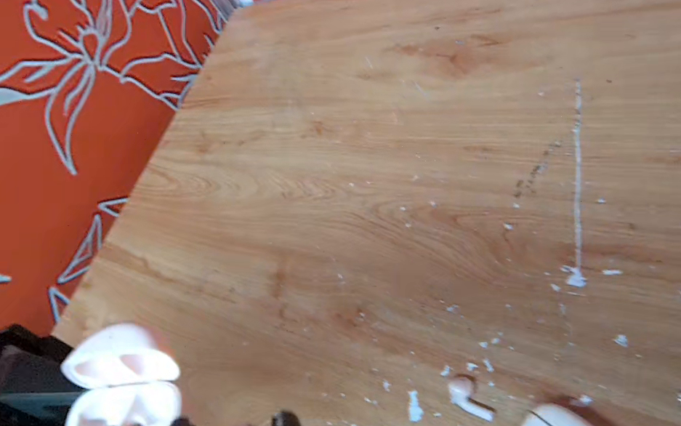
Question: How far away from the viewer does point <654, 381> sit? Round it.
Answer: 0.35 meters

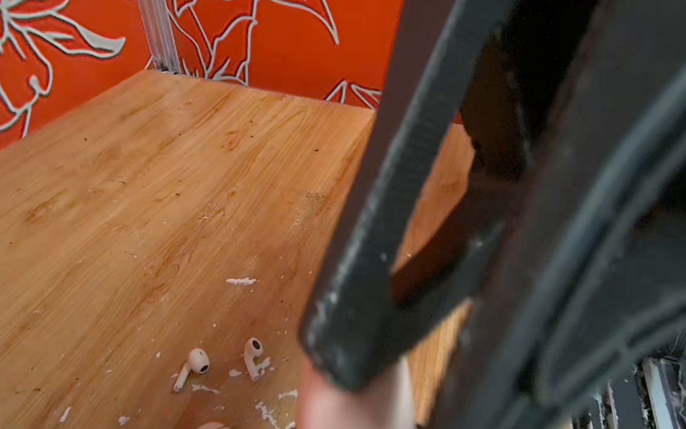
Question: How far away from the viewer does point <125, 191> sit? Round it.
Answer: 0.50 meters

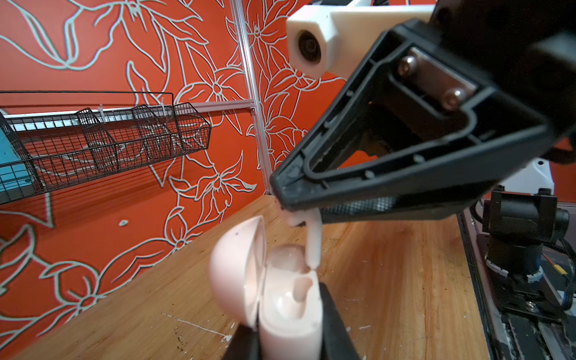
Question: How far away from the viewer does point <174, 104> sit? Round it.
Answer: 0.65 meters

